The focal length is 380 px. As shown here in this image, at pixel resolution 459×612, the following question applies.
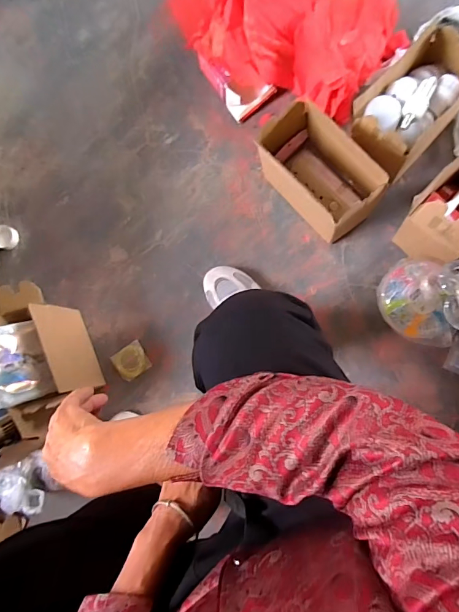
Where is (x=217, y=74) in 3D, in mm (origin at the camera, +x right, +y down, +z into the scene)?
(-21, -471, 790)

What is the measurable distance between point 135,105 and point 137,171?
0.159 meters

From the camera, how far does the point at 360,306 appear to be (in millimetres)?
737

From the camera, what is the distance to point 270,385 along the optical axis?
0.906 ft

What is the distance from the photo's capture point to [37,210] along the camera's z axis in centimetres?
89.1

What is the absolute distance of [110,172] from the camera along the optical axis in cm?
86.5

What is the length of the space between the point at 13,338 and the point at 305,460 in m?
0.626

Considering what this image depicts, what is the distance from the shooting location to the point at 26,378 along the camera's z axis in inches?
26.62

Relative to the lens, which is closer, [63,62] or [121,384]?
[121,384]

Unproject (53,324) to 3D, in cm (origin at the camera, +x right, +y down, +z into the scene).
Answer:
(-32.3, 3.6, 72.2)

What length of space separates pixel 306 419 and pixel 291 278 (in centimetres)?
53.5

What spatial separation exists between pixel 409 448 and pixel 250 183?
698 millimetres

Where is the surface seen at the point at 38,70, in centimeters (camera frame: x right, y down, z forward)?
(-45.1, -55.8, 94.5)

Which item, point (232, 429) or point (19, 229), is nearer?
point (232, 429)

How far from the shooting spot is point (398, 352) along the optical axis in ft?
2.334

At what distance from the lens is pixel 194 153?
838 millimetres

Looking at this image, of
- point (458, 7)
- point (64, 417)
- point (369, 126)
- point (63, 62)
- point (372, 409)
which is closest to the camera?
point (372, 409)

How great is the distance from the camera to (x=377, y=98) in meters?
0.627

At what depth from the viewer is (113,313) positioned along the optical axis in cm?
82.6

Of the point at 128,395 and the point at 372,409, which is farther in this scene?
the point at 128,395

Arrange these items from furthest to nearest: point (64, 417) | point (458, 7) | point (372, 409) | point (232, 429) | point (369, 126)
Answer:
point (458, 7), point (369, 126), point (64, 417), point (232, 429), point (372, 409)

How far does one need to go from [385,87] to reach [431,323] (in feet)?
1.314

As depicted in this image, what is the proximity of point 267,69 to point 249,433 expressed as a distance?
75.9 centimetres
